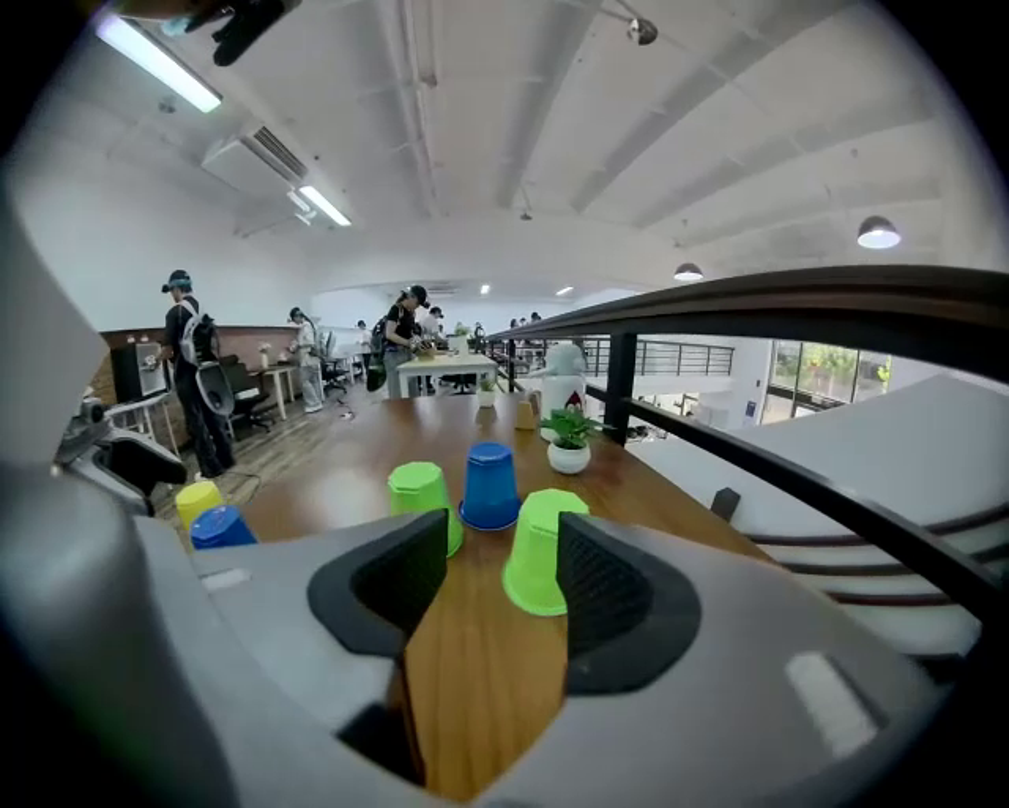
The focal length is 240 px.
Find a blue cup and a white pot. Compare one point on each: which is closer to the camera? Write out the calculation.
Blue cup: pixel (492, 504), depth ~ 23.4 cm
White pot: pixel (569, 461), depth ~ 32.2 cm
Comparison: 23.4 < 32.2
Closer: blue cup
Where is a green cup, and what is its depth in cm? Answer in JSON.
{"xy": [530, 570], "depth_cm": 14.7}
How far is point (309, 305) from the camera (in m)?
3.742
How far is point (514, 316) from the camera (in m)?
4.916
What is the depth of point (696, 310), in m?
0.280
